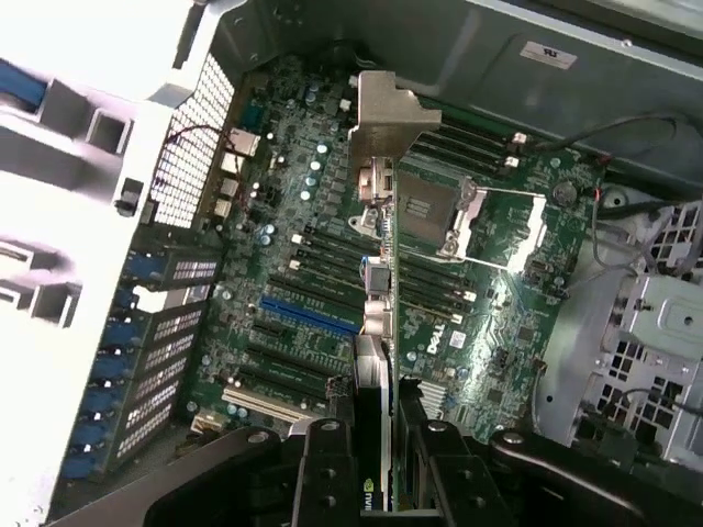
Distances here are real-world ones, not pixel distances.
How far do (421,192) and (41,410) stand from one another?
0.387m

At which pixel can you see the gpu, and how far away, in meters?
[374,339], 0.154 meters

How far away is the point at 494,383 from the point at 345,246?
173 mm

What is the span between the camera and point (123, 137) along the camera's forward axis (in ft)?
1.120

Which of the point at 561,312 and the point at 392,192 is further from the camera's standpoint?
the point at 561,312

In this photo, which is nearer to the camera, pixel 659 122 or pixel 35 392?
pixel 659 122

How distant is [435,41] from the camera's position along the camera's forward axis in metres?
0.285

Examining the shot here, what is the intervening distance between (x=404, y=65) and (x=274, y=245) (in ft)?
0.582

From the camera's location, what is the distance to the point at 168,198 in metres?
0.275

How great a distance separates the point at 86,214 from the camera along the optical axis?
38.1 centimetres

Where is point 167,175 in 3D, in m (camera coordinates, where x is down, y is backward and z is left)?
(-0.058, -0.264, 0.112)

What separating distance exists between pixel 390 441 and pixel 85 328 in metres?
0.170

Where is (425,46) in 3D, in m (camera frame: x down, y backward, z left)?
(-0.153, -0.295, -0.052)

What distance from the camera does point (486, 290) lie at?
0.367 m

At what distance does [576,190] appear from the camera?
1.190ft

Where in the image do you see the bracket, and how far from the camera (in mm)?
[387, 114], 121 mm

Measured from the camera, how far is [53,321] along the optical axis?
0.348m

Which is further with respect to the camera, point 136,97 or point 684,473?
point 136,97

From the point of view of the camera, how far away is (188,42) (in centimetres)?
23.1
